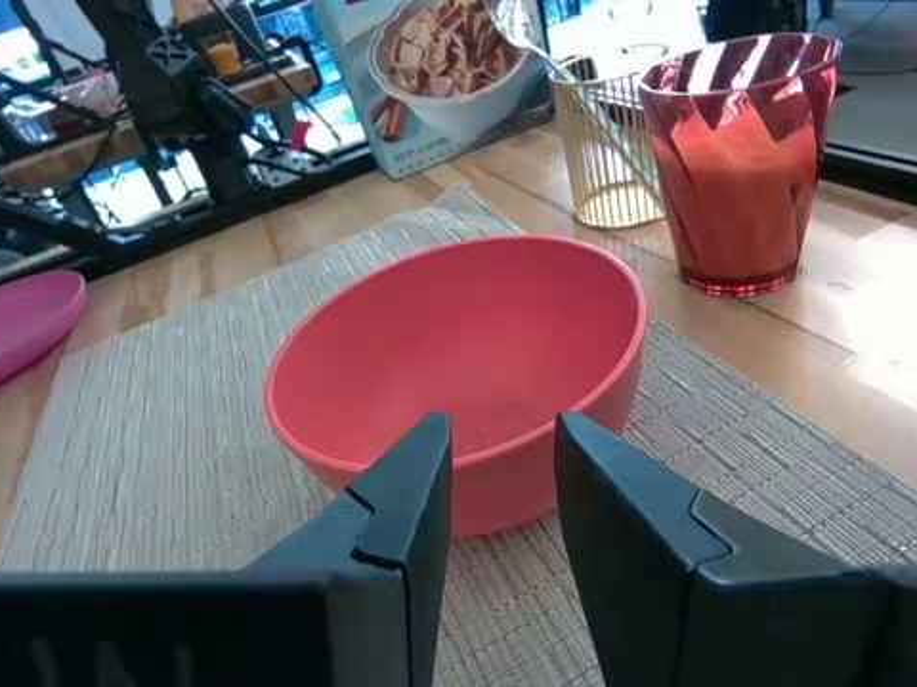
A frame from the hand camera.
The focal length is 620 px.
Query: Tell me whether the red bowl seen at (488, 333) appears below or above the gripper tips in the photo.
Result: above
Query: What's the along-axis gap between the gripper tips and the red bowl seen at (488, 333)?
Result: about 18.8 centimetres
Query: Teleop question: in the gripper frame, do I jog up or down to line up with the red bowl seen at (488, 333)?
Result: down
